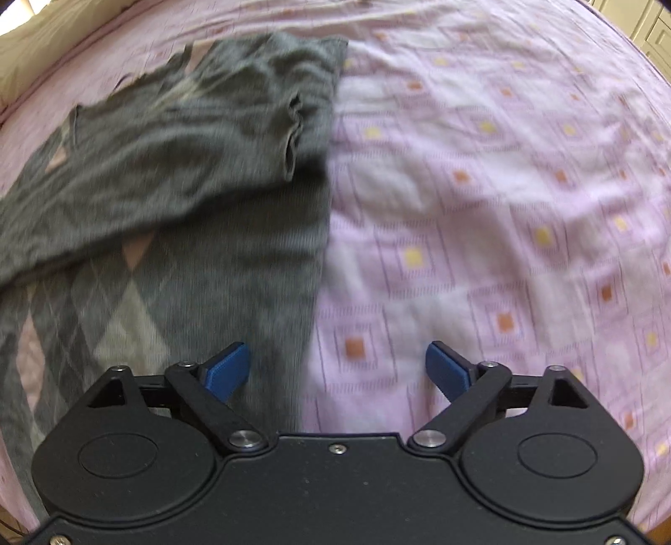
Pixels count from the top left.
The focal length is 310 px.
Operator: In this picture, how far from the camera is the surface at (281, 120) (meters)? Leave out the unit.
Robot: 0.172
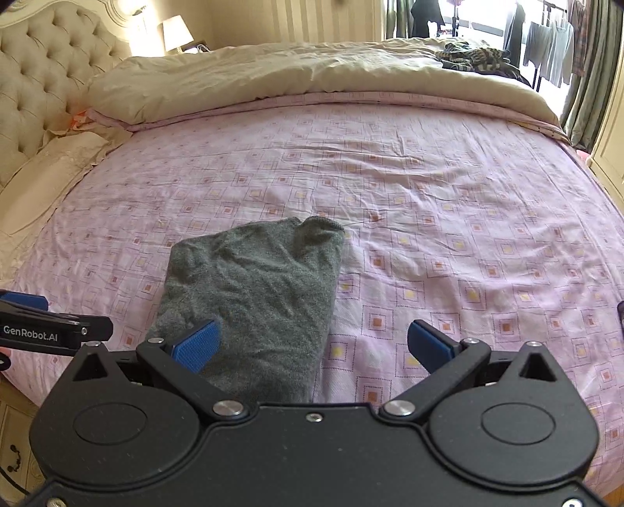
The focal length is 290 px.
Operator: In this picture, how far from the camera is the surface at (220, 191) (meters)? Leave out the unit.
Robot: 0.517
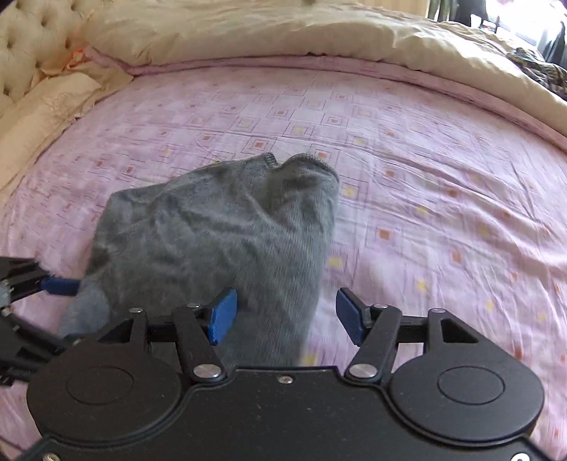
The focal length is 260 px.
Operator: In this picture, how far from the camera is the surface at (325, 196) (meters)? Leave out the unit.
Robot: 0.220
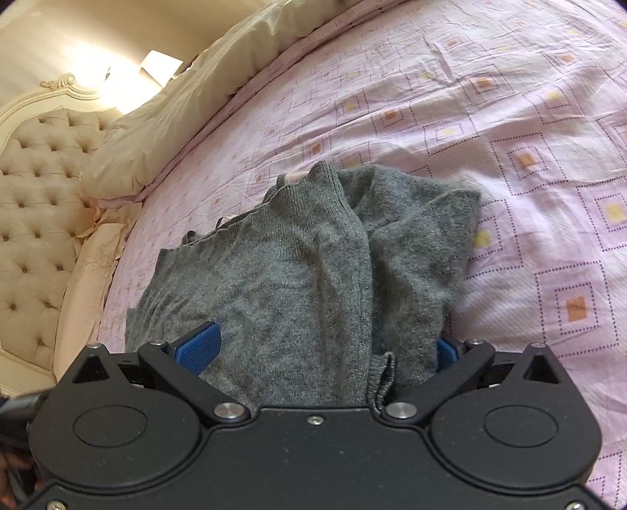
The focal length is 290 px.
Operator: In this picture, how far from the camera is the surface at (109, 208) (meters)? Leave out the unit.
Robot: 0.853
